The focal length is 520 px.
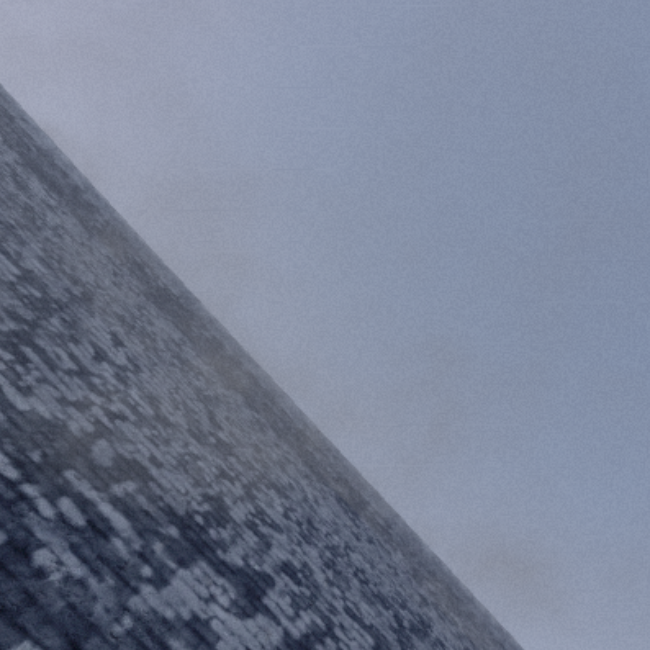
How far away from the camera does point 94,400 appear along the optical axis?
6887mm

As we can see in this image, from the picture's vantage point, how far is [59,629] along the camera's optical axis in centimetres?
419

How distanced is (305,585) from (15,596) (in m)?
3.72

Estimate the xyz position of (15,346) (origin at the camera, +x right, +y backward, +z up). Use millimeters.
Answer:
(-3589, -6659, -315)

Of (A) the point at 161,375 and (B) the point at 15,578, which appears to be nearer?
(B) the point at 15,578

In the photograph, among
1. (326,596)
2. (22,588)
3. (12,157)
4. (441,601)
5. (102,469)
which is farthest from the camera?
(12,157)

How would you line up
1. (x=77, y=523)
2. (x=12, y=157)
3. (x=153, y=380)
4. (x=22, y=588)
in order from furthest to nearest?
(x=12, y=157) > (x=153, y=380) > (x=77, y=523) > (x=22, y=588)

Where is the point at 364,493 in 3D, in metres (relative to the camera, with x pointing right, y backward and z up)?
(0.86, -10.61, -3.58)

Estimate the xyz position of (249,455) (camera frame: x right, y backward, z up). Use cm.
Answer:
(-119, -863, -221)

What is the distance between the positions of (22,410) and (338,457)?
21.0 ft

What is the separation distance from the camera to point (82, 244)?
34.0 feet

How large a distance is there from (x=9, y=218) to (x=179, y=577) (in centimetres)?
648

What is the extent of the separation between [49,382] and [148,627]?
3197 mm

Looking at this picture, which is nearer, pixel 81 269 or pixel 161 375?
pixel 161 375

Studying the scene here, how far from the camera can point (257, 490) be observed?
7.95m

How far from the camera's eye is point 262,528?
7.25 m

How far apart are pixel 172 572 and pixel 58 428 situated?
203 centimetres

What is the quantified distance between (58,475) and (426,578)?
7.33m

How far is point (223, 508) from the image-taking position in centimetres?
697

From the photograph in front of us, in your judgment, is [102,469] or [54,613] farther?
[102,469]

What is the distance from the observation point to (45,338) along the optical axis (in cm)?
722

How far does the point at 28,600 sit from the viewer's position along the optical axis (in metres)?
4.22

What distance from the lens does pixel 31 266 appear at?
846cm
